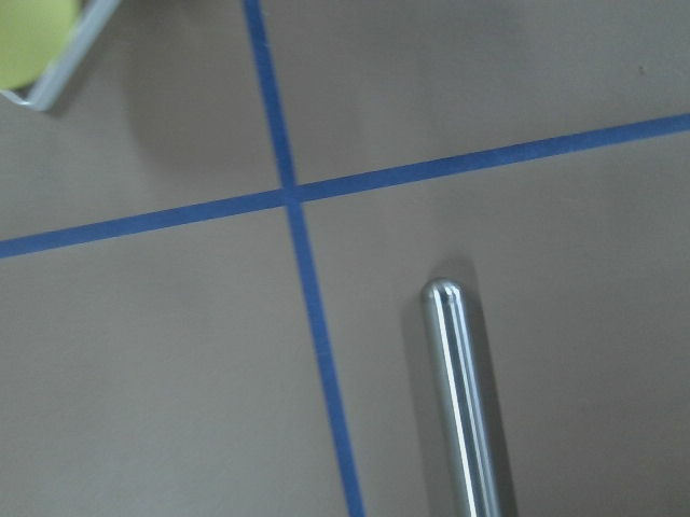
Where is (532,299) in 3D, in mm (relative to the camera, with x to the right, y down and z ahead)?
(107, 22, 287)

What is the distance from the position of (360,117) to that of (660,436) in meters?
0.254

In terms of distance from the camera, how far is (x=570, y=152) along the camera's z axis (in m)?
0.281

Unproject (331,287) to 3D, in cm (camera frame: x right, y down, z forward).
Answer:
(-0.8, 1.5, 28.8)

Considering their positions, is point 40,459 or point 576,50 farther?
point 40,459

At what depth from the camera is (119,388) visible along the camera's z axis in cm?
29.5

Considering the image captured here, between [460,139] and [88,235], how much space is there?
0.219 meters

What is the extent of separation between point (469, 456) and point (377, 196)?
0.503 ft

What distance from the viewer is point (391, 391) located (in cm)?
29.2

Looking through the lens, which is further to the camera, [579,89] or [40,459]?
[40,459]

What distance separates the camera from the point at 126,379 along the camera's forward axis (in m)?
0.295

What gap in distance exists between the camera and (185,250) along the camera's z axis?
28.9 cm

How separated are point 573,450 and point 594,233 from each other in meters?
0.128

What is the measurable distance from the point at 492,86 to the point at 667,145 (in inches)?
4.11

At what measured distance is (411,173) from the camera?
282mm

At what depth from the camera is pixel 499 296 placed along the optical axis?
0.942 ft

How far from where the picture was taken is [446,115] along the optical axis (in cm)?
28.1

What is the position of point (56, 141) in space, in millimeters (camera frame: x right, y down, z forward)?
(-164, -68, 285)

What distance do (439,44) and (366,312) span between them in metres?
0.156

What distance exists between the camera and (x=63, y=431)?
0.298 m
